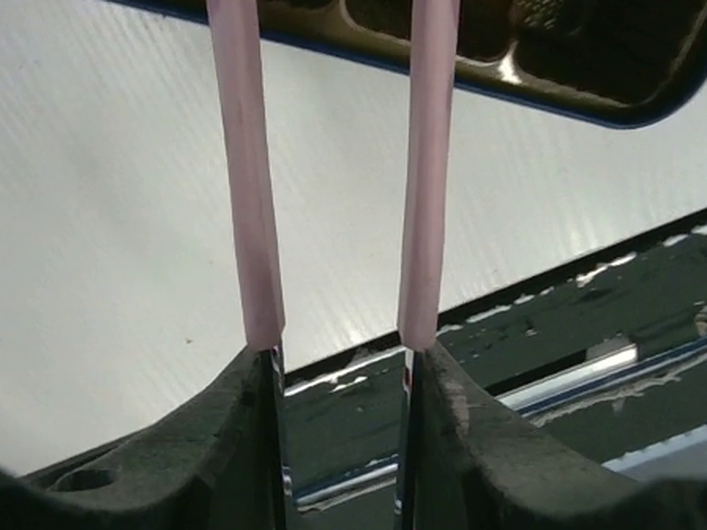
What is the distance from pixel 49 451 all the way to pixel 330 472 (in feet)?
0.399

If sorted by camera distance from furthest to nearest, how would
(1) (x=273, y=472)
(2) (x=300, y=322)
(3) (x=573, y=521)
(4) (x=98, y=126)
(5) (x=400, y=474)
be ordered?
1. (2) (x=300, y=322)
2. (4) (x=98, y=126)
3. (5) (x=400, y=474)
4. (1) (x=273, y=472)
5. (3) (x=573, y=521)

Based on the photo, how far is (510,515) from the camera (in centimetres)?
5.2

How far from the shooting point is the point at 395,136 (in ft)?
0.746

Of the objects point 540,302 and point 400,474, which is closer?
point 400,474

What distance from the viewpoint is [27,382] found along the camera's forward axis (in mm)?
267

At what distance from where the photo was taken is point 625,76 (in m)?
0.173

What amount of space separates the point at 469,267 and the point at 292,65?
0.102 m

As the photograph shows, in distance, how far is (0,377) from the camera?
0.264 metres

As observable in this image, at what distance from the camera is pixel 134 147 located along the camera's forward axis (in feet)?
0.718

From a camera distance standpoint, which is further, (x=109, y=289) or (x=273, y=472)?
(x=109, y=289)

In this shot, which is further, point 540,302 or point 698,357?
point 698,357

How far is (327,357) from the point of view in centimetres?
27.8

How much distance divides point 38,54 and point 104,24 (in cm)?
2.2

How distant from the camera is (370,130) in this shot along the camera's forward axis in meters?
0.225

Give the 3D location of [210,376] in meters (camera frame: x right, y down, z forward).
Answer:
(-0.058, 0.045, 0.277)

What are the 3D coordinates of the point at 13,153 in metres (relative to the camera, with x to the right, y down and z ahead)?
(-0.108, -0.035, 0.215)

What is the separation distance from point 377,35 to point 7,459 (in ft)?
0.802

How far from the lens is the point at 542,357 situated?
0.949 feet

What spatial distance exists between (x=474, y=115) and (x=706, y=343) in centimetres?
15.6

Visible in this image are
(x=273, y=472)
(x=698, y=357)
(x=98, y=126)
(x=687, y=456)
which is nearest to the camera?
(x=273, y=472)

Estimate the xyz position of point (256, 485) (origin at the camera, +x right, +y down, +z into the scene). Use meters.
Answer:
(-0.013, 0.030, 0.093)

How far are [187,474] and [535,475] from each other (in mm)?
39
